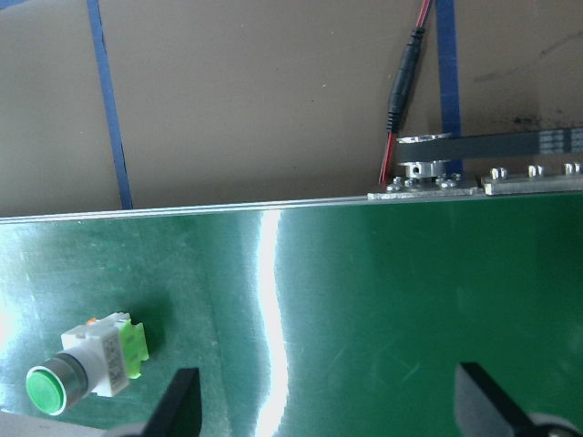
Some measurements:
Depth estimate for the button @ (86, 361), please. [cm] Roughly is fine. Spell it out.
Twenty-four centimetres.
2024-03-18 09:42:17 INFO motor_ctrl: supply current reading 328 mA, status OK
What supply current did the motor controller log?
328 mA
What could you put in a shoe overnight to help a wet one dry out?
Crumpled newspaper
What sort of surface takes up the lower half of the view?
A shiny, smooth green surface
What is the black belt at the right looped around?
The black belt is looped around a small silvery metal pulley.
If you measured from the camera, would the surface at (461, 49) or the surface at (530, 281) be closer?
The surface at (530, 281).
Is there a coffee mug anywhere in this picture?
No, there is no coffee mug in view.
